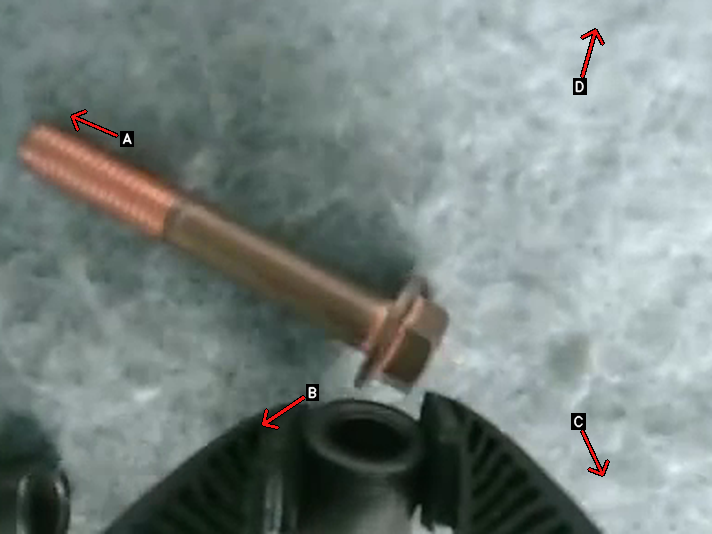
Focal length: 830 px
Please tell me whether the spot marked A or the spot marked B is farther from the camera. The spot marked A
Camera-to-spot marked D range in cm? 12.9 cm
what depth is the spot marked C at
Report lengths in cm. 14.1 cm
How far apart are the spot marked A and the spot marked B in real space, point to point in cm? 6.2 cm
